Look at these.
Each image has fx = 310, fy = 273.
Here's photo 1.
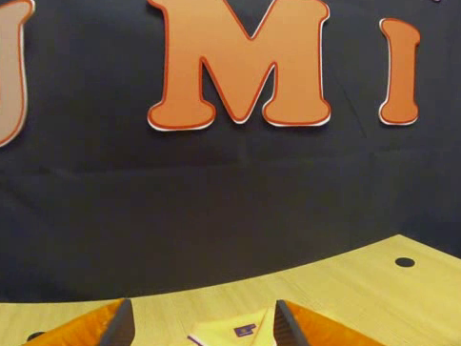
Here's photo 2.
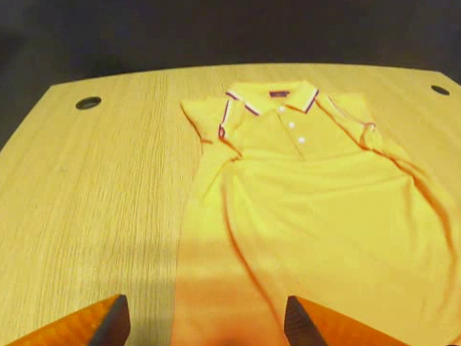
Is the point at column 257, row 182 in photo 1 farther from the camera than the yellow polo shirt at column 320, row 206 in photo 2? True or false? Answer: true
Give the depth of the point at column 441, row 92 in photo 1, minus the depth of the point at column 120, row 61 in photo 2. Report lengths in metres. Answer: 0.09 m
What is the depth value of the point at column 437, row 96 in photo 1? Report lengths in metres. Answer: 0.70 m
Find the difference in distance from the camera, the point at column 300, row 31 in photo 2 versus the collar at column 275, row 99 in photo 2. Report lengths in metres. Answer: 0.10 m
